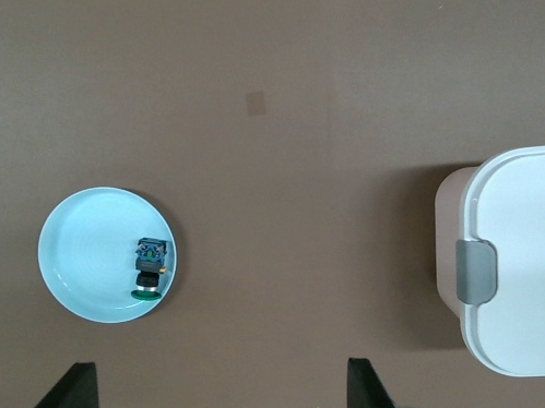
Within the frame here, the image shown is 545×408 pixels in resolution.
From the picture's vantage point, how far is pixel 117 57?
538 millimetres

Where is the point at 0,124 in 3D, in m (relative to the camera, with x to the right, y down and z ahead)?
(-0.362, -0.105, 0.542)

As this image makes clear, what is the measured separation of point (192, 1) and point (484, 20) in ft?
1.220

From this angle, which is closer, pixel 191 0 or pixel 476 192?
pixel 476 192

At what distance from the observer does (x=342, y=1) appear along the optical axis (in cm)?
54.1

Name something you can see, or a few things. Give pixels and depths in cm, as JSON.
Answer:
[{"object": "grey clip", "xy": [477, 272], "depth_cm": 42.4}, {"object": "pale blue plate", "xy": [85, 248], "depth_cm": 56.3}]

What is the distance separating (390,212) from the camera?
0.572 meters

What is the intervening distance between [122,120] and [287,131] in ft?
0.712

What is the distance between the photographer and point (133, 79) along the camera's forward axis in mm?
542

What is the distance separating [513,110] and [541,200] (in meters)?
0.195

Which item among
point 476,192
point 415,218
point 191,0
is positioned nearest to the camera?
point 476,192

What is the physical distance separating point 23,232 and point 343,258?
1.435ft

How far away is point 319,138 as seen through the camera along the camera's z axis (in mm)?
559

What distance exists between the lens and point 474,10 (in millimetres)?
548

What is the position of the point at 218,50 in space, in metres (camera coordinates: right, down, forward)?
(-0.069, -0.197, 0.542)

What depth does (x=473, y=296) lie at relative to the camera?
42.5cm

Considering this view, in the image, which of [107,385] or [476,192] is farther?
[107,385]

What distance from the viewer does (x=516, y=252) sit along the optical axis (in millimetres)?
422
